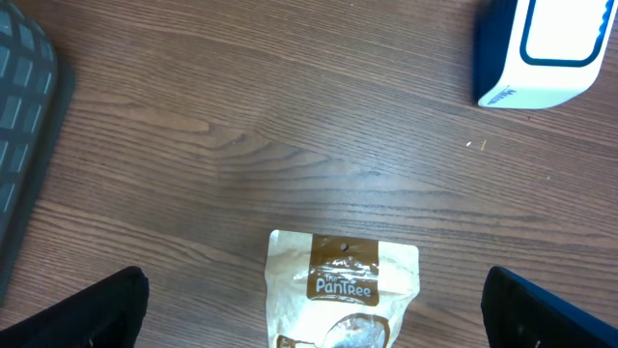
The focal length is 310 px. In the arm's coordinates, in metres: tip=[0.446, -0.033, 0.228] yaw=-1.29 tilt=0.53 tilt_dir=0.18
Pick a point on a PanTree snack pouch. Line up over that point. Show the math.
PanTree snack pouch: pixel (342, 279)
Spot straight below the gripper: (296, 223)
Gap right in the image ≈ 0.046 m
Gap up in the image ≈ -0.054 m
Image right, in the arm's axes = (cos(yaw), sin(yaw)) = (cos(-1.29), sin(-1.29)) = (0.277, -0.961)
Image up, in the arm's axes = (-sin(yaw), cos(yaw)) = (0.961, 0.277)
Move = gap right × image right + gap up × image up = 0.046 × (0.277, -0.961) + (-0.054) × (0.961, 0.277) = (-0.039, -0.059) m
Goal = tip + move = (0.446, -0.033) + (-0.039, -0.059) = (0.407, -0.092) m
Length of the move = √((-0.039)² + (-0.059)²) = 0.071 m
Lined up already (within 0.02 m)? 0.071 ≥ 0.02, so no
